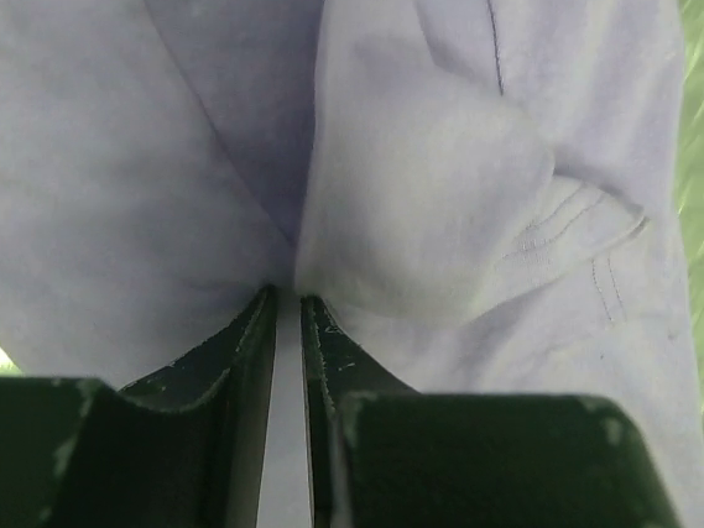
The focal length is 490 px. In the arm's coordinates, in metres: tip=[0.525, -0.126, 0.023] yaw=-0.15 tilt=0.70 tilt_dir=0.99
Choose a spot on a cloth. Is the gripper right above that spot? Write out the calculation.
Cloth: pixel (119, 176)
Spot straight below the gripper: (285, 297)
Offset right in the image ≈ -0.044 m
Offset up in the image ≈ 0.039 m
Image right, in the arm's axes = (cos(yaw), sin(yaw)) = (cos(-0.15), sin(-0.15)) = (0.989, -0.149)
Image up, in the arm's axes = (-sin(yaw), cos(yaw)) = (0.149, 0.989)
Move = offset right × image right + offset up × image up = -0.044 × (0.989, -0.149) + 0.039 × (0.149, 0.989) = (-0.038, 0.045) m
Target = tip + move = (0.525, -0.126) + (-0.038, 0.045) = (0.487, -0.081) m
Length of the move = √((-0.038)² + 0.045²) = 0.059 m
Lined up (within 0.02 m)? 0.059 ≥ 0.02, so no
